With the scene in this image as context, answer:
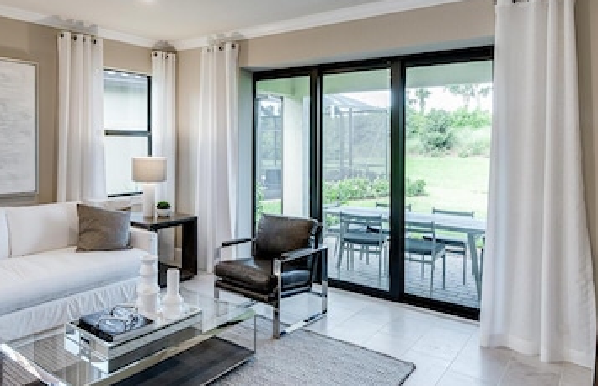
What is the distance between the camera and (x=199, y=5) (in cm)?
402

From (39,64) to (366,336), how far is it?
12.1 feet

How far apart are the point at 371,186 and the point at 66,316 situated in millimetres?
2872

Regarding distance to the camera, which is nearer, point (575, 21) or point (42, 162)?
point (575, 21)

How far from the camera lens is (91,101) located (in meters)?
4.51

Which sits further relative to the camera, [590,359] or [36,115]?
[36,115]

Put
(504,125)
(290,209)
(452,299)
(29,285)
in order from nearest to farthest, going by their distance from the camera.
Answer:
(29,285), (504,125), (452,299), (290,209)

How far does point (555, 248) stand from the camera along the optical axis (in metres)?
3.52

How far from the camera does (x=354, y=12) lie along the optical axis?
425 cm

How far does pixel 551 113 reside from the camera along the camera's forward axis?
11.4 feet

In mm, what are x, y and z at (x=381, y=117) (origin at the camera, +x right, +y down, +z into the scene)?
(714, -684, 4556)

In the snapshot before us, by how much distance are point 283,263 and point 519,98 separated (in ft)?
6.79

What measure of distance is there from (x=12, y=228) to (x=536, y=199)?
13.0 ft

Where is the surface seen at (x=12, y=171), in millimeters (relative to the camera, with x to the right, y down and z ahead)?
(-2559, -196, 3992)

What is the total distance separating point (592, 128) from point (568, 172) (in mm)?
331

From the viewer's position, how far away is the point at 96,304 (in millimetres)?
3628

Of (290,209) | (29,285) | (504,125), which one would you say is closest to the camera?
(29,285)

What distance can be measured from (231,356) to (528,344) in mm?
2075

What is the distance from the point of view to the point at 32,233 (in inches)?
150

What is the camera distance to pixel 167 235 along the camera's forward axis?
5434 millimetres

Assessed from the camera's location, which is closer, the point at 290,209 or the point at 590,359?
the point at 590,359

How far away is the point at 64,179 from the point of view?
170 inches

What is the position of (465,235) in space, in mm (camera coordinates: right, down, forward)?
(1352, 355, 4287)
